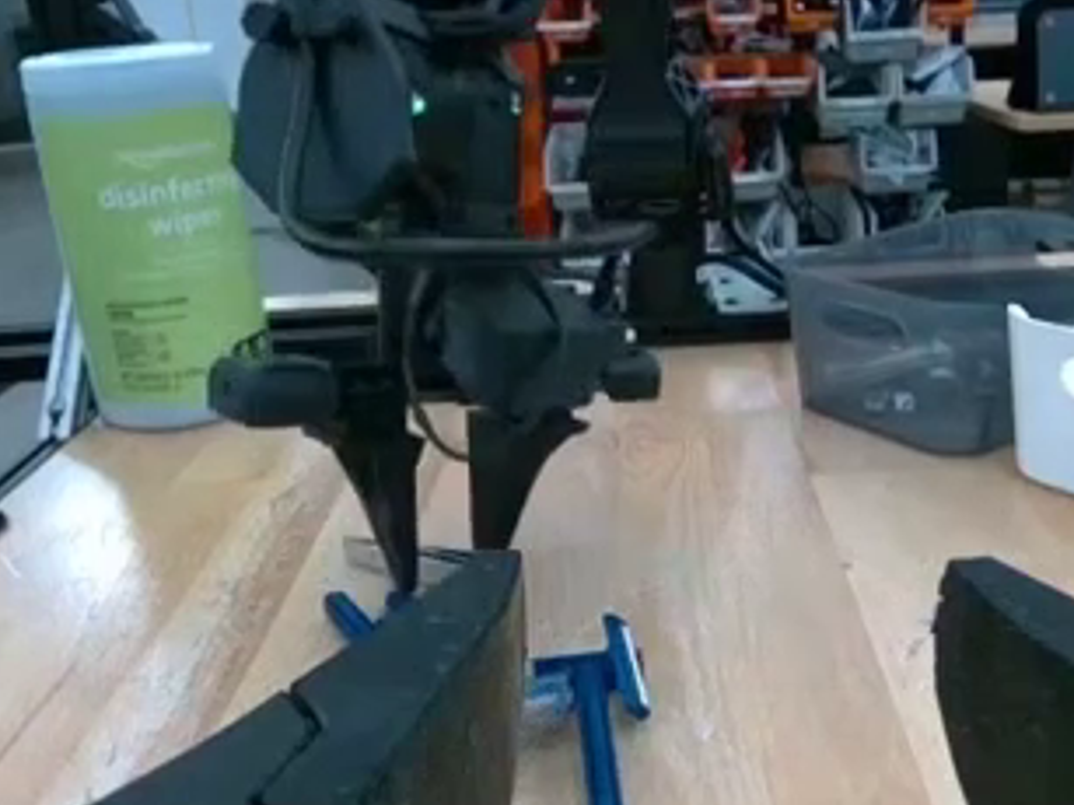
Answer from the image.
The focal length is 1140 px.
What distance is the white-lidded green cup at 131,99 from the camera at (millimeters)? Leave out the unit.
588
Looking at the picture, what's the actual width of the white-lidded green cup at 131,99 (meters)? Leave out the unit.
0.10
